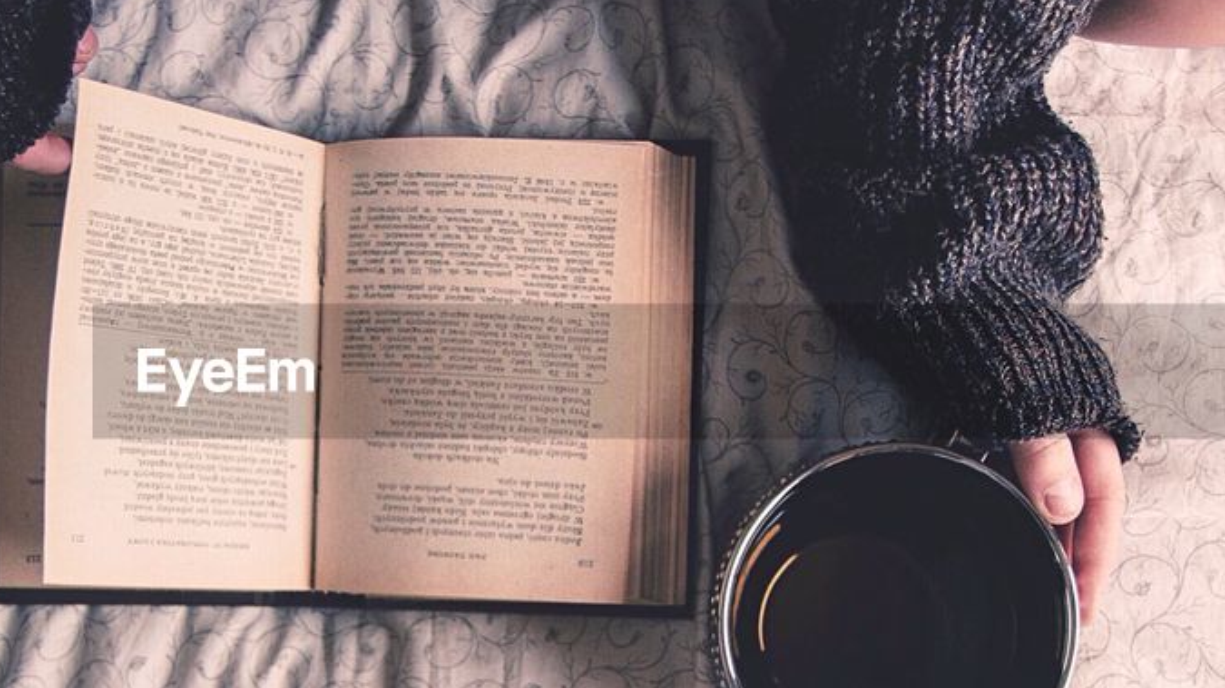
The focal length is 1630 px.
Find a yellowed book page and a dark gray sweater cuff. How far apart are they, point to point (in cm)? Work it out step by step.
Yellowed book page: at (180, 291), depth ~ 51.2 cm
Dark gray sweater cuff: at (999, 363), depth ~ 49.6 cm
Gap in the image plane ~ 25.3 cm
Depth gap = 51.2 - 49.6 = 1.6 cm
Straight-line distance = sqrt(gap in the image plane**2 + depth gap**2) = sqrt(25.3**2 + 1.6**2) = 25.4 cm
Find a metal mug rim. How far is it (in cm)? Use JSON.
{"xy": [750, 541], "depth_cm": 48.3}
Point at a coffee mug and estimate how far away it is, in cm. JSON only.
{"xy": [895, 623], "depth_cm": 49.9}
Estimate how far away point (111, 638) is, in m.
0.53
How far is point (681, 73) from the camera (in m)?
0.55
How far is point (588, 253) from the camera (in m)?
0.53
